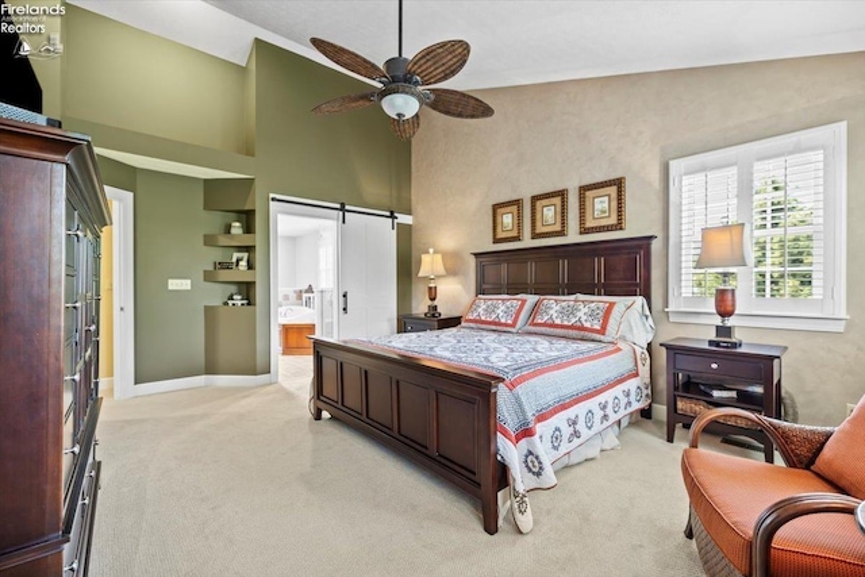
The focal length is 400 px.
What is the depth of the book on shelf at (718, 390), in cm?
281.6
